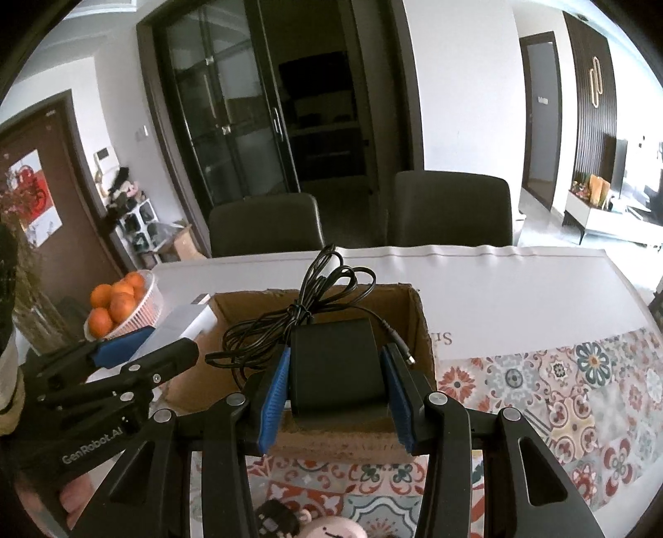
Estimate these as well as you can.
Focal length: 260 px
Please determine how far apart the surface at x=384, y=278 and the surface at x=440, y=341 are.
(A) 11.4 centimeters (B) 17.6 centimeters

B

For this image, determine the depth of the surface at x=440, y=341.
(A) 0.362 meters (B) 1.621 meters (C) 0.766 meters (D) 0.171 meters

A

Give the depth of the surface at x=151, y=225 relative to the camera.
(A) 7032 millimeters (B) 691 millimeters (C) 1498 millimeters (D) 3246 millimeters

C

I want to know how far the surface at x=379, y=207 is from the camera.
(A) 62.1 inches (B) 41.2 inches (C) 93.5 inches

A

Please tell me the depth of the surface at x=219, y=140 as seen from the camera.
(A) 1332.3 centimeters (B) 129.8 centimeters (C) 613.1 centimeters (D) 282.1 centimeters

B

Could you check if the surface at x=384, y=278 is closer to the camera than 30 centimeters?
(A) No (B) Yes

A

